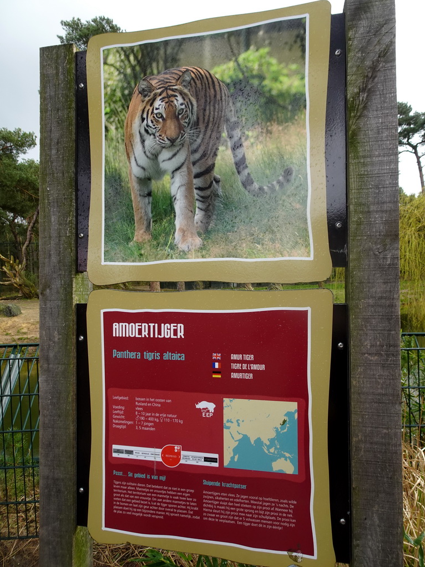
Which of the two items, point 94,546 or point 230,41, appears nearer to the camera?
point 230,41

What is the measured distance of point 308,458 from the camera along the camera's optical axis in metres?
1.12

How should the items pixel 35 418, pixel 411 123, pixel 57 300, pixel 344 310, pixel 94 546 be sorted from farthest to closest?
pixel 411 123, pixel 35 418, pixel 94 546, pixel 57 300, pixel 344 310

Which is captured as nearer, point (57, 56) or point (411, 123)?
point (57, 56)

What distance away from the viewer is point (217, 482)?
3.90 feet

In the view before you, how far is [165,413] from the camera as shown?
123cm

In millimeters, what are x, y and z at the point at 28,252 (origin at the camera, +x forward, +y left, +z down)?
(17202, 8384, -1388)

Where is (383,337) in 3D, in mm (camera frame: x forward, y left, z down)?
(1092, -495, 157)

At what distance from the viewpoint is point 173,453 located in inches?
48.3

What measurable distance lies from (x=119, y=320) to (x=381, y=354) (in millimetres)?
827

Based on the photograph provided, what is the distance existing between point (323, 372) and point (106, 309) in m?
0.73

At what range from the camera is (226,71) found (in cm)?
118

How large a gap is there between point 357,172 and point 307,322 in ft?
1.53

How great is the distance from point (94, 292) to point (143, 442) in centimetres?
53

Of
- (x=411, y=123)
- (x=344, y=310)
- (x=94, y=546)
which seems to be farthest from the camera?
(x=411, y=123)

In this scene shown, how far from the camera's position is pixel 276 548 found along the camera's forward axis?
1143 millimetres

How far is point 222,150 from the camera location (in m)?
1.19

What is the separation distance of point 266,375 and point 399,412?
39cm

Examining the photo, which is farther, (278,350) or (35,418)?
(35,418)

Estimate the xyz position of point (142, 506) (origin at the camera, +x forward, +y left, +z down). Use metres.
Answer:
(1.25, 0.23, 0.74)

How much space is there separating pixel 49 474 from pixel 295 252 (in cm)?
115

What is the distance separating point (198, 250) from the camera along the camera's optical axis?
1.21 metres

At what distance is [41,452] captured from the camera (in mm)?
1355
